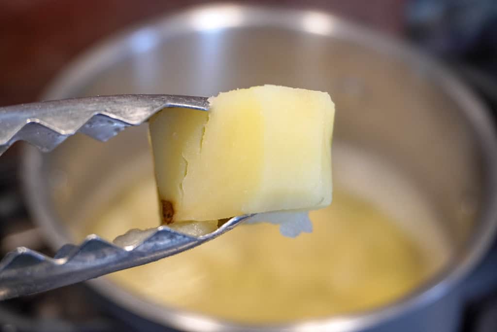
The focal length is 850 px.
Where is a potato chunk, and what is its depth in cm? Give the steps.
Pixel: (243, 153)
Edges: (156, 173), (330, 137)
Apparent size = √((330 - 156)² + (173 - 137)²) = 178 px
Actual size ≈ 3.5 cm
Depth = focal length · actual size / apparent size = 850 · 3.5 / 178 = 16.7 cm
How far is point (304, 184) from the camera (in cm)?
16.6
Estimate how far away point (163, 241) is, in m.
0.159
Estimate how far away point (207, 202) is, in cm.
16.8
